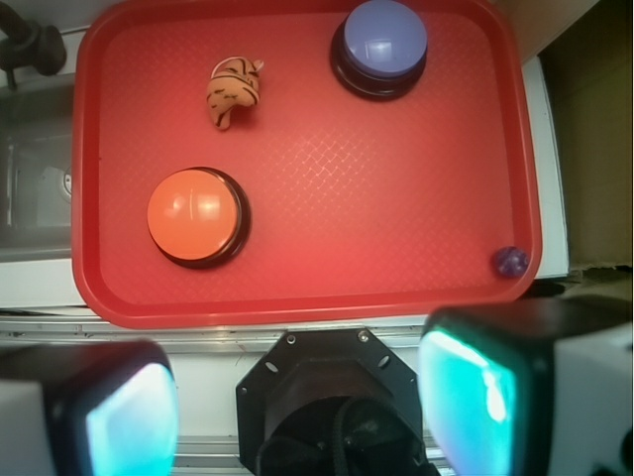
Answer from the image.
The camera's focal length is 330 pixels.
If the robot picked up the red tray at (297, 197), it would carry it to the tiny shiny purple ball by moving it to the right in the frame.
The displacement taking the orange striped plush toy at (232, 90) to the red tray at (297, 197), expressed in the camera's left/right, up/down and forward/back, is 5.5 centimetres right, 8.7 centimetres down and 2.8 centimetres forward.
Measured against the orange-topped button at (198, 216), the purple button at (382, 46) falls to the right in the image.
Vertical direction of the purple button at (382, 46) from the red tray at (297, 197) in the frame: up
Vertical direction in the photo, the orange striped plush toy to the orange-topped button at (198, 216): down.
